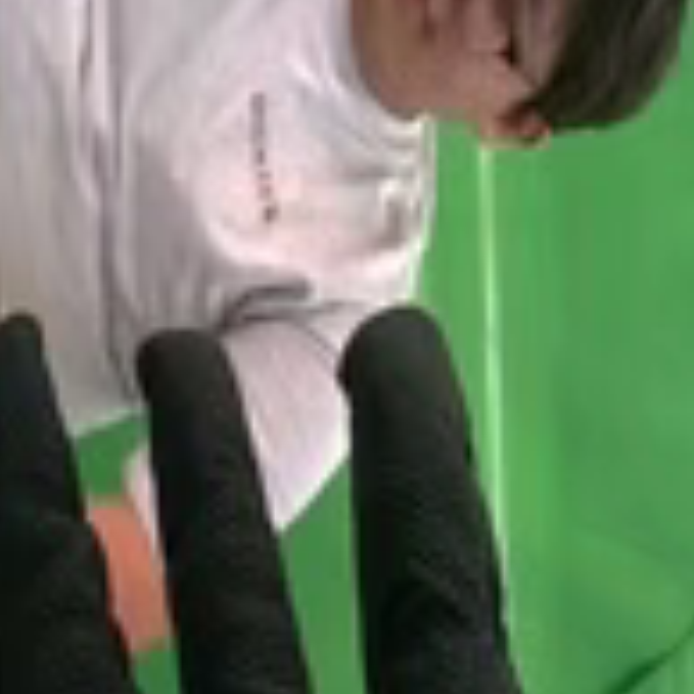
Ranking pixel [504, 411] and pixel [132, 282] by depth, the farther comes out as pixel [504, 411].
The straight-line distance between pixel [590, 490] and pixel [626, 654] is 0.17 m.
The camera sees pixel [611, 168] at a depth of 1.52 m.
